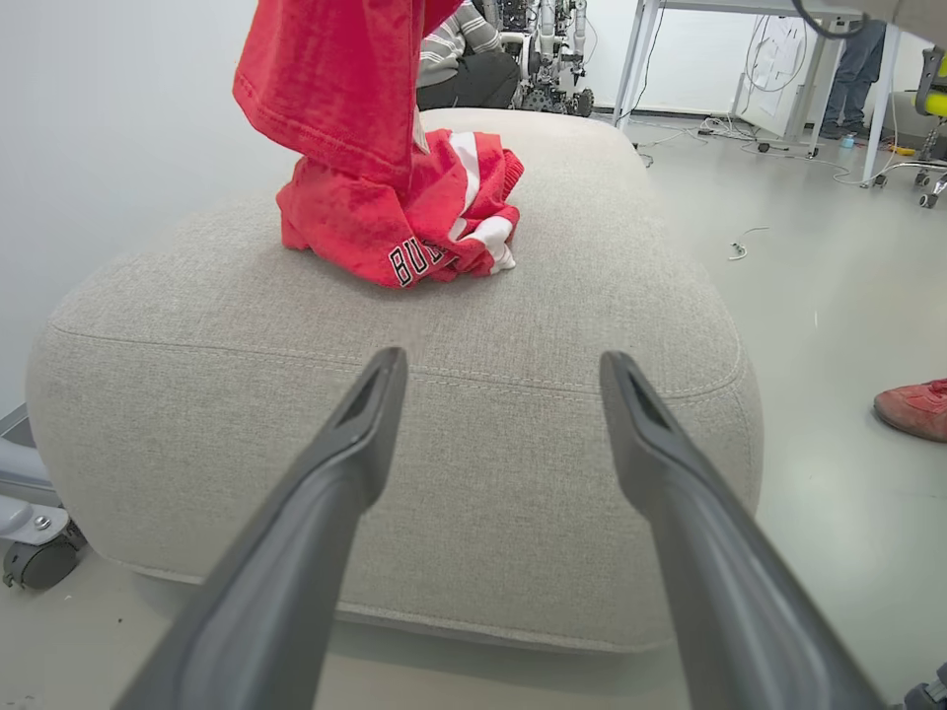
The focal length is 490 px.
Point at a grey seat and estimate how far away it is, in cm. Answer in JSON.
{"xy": [498, 472], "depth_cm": 28.9}
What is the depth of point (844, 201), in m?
1.87
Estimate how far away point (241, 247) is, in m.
0.38
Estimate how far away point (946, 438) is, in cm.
73.4
